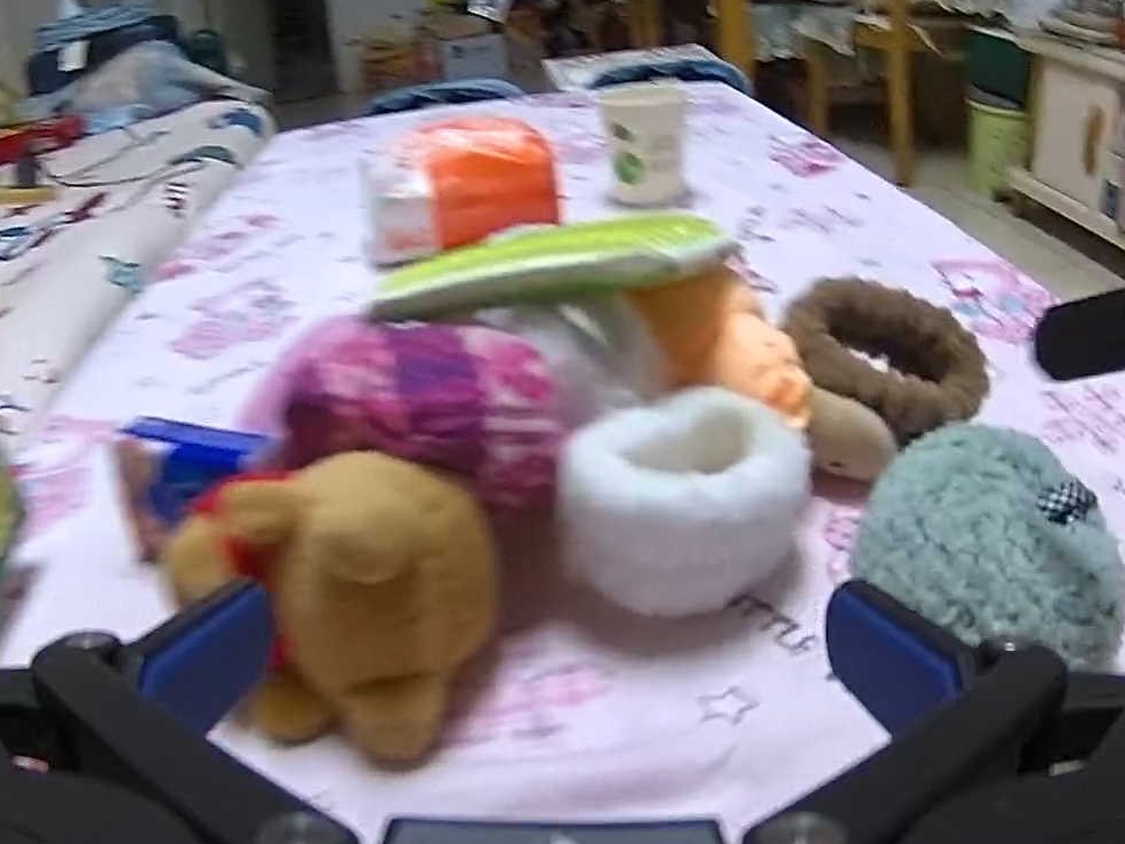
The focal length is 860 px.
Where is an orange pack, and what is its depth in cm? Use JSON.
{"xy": [459, 182], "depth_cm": 49.8}
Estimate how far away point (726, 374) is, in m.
0.273
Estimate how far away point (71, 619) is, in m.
0.261
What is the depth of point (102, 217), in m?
1.065
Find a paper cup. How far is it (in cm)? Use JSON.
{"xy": [644, 120], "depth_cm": 54.1}
